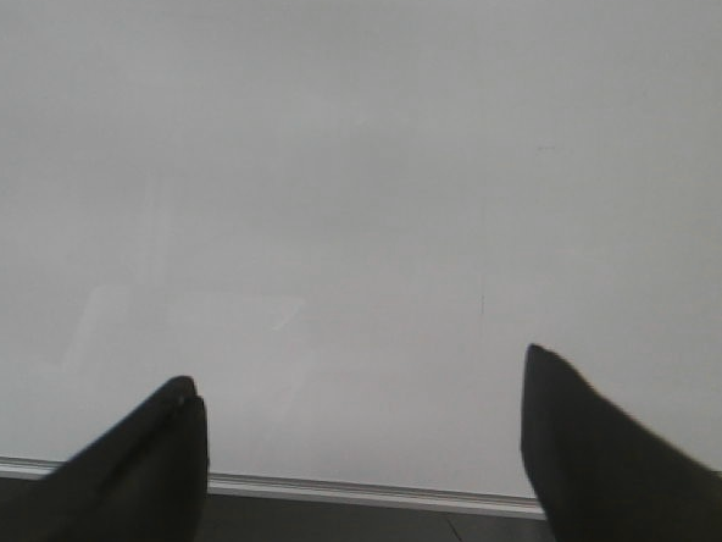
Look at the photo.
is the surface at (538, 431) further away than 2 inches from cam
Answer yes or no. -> yes
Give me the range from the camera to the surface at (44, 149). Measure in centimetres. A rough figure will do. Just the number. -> 33
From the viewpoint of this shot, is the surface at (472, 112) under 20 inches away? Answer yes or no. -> yes
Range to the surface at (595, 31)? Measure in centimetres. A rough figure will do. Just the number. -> 29
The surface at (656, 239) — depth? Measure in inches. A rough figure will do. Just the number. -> 13
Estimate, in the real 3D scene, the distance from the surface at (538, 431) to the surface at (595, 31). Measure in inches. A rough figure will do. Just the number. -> 10
